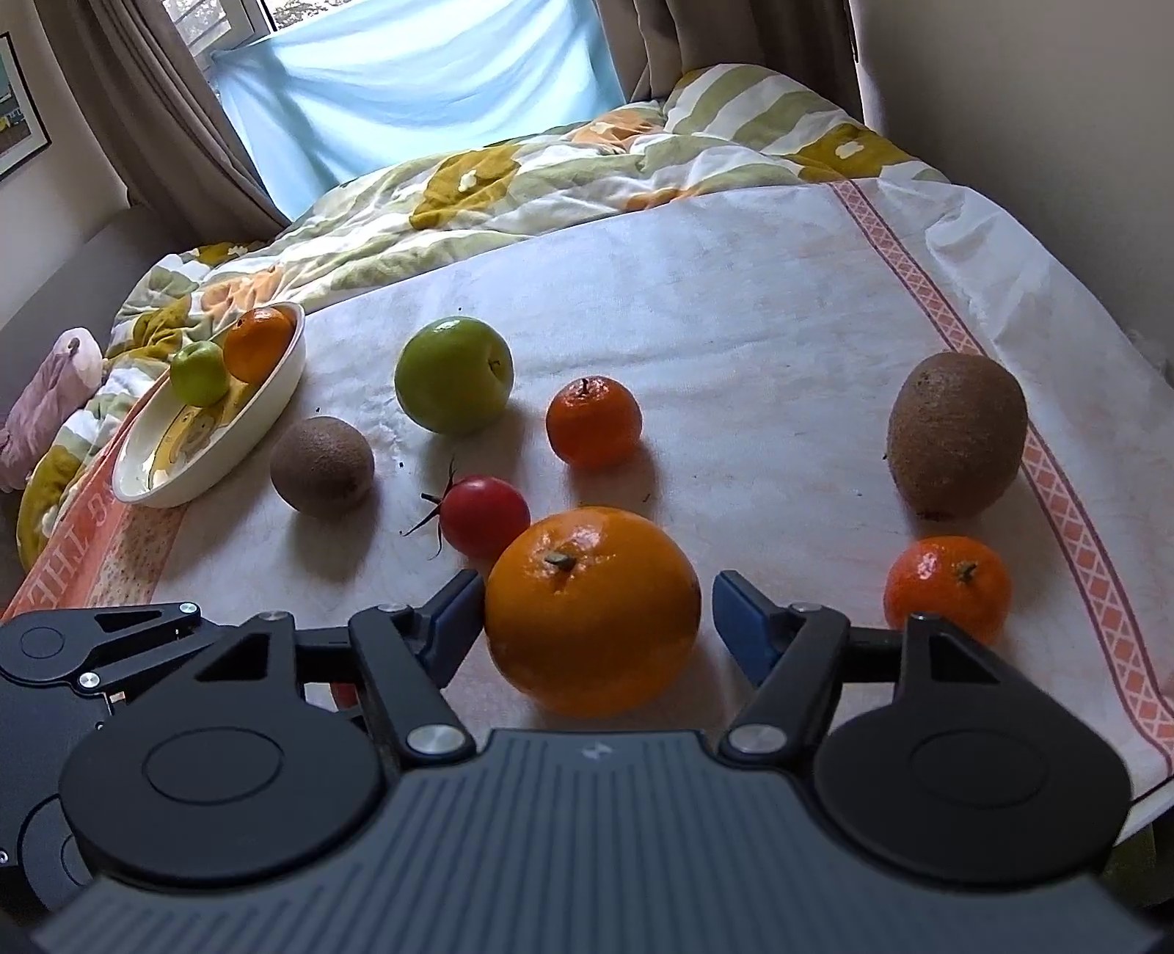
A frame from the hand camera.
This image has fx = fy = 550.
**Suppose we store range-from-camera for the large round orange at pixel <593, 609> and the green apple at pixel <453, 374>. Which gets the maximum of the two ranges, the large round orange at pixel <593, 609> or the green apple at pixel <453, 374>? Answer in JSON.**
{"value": "the green apple"}

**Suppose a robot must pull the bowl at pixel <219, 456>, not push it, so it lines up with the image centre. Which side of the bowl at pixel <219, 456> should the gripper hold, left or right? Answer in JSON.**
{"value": "right"}

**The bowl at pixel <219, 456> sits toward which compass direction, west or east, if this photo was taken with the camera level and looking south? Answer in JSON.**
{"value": "east"}

